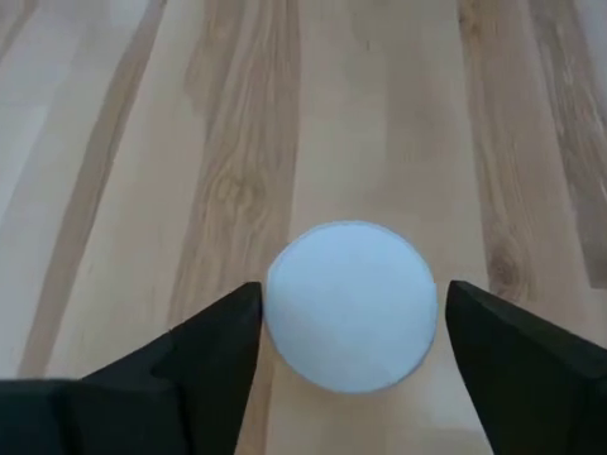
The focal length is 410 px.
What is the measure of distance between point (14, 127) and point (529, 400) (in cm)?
26.1

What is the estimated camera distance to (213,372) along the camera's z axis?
0.230 feet

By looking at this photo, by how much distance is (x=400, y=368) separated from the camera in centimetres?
9.9

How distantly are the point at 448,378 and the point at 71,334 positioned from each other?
0.154 metres

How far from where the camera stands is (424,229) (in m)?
0.186

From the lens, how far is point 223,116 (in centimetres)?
22.1

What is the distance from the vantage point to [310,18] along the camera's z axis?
253mm

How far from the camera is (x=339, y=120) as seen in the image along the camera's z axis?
216 mm

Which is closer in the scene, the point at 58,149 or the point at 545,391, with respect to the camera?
the point at 545,391

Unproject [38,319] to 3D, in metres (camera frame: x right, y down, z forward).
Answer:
(-0.112, 0.039, 0.176)

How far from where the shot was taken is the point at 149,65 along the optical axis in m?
0.241

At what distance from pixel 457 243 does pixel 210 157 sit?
0.126m

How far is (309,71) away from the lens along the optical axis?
0.764 ft

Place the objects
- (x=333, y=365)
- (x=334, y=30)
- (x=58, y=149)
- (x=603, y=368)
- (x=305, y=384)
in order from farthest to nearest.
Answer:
(x=334, y=30) > (x=58, y=149) > (x=305, y=384) > (x=333, y=365) > (x=603, y=368)

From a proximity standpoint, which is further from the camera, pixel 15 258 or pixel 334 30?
pixel 334 30

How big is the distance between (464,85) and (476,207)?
0.078 m

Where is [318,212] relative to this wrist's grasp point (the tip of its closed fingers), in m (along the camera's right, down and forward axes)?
(-0.008, -0.026, 0.084)

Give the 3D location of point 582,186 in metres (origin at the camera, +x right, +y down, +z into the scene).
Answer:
(0.135, -0.020, 0.192)

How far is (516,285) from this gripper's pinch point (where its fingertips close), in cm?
10.1

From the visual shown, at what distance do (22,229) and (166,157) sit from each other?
2.89 inches

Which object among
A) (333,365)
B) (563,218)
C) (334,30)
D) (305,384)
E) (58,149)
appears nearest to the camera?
(333,365)

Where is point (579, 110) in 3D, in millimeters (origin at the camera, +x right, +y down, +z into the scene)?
(148, -63, 213)

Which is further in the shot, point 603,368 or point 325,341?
point 325,341

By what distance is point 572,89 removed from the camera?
220 millimetres

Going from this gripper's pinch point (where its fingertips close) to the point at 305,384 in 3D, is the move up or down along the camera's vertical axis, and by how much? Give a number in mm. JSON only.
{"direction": "down", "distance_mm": 42}

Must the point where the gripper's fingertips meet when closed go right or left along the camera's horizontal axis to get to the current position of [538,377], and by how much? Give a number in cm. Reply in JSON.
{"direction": "right", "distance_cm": 2.4}
